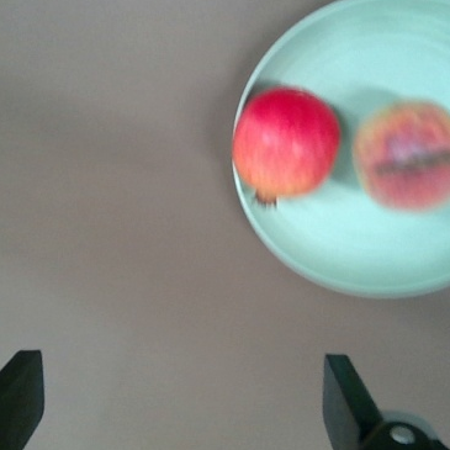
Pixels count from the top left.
For a straight-on approach to the green plate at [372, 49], shift the end effector 12.7 cm to the right and 14.1 cm up.
The distance separating the pomegranate at [285, 139] from the fingertips is 18.9 cm.
In the gripper's forward direction, the gap from the tips to the green plate measures 20.5 cm.
